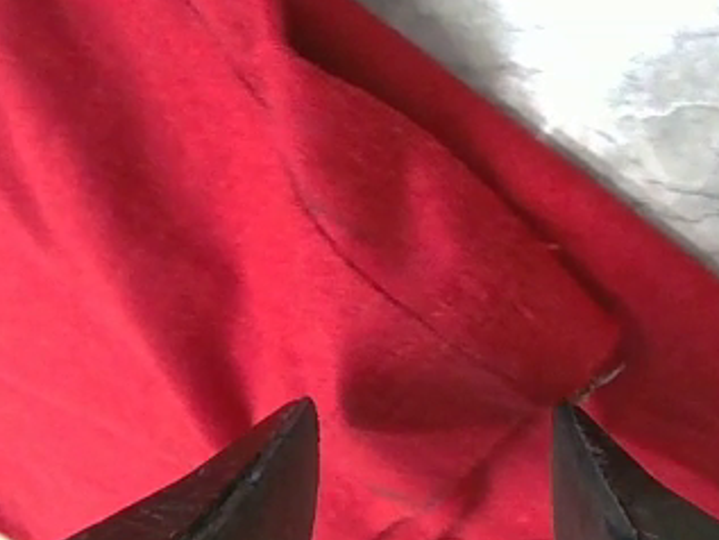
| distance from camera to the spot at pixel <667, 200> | 12.7 cm |
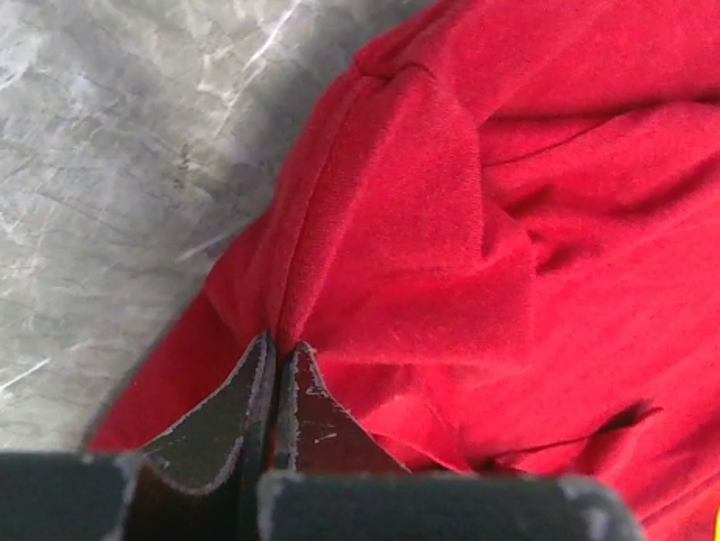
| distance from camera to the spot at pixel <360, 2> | 15.7 cm |
